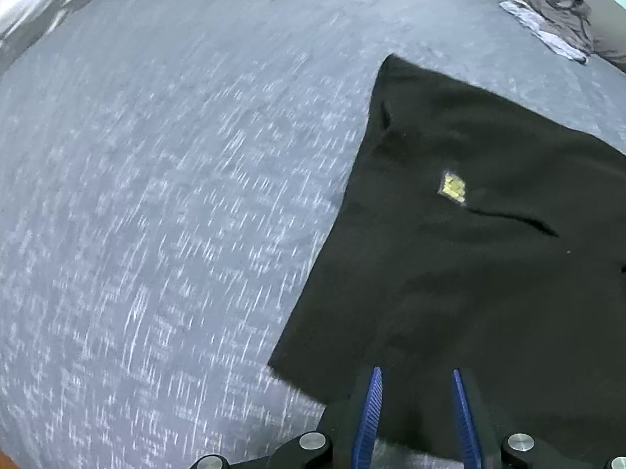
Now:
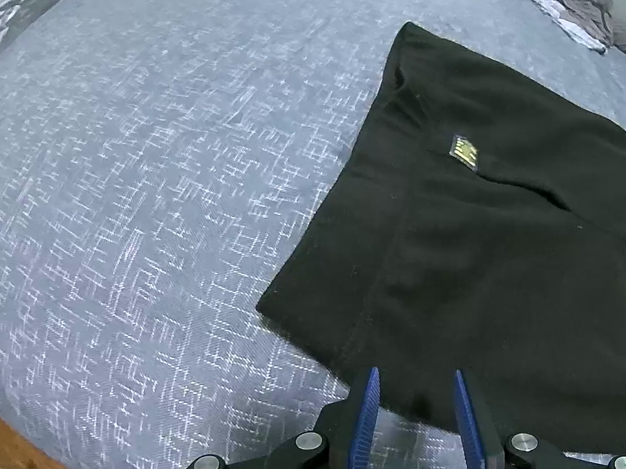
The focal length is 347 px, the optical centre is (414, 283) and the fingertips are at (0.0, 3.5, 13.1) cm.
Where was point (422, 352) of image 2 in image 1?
[425, 393]
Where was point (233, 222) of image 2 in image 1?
[236, 278]
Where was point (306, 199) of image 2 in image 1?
[304, 250]
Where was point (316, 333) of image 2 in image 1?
[324, 385]
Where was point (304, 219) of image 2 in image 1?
[303, 271]
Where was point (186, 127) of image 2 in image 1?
[180, 179]
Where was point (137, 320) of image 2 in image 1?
[153, 377]
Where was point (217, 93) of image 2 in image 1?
[208, 141]
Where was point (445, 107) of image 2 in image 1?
[432, 143]
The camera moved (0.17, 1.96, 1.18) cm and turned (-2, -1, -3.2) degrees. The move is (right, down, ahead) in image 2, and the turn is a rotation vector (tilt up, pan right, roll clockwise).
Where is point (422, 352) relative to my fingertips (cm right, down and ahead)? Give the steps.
In image 1: (425, 393)
Lens distortion: too large to triangulate
Estimated depth ≈ 19.1 cm
Right of the camera = (x - centre x) × depth / focal length = (422 - 414) × 19.1 / 347 = 0.4 cm
Down from the camera = (y - centre y) × depth / focal length = (352 - 283) × 19.1 / 347 = 3.8 cm
From the fingertips = (right, down, depth) - fingertips = (0.4, 3.8, 19.1) - (0.0, 3.5, 13.1) = (0.4, 0.3, 6.0) cm
Would closing now pinch that exact spot? no
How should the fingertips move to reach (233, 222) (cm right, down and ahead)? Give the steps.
In image 1: (236, 278)
Lens distortion: too large to triangulate
Estimated depth ≈ 18.3 cm
Right of the camera ≈ -10.7 cm
Down from the camera ≈ -3.6 cm
From the fingertips = (right, down, depth) - fingertips = (-10.7, -3.6, 18.3) - (0.0, 3.5, 13.1) = (-10.7, -7.1, 5.2) cm
Would closing now pinch that exact spot? no
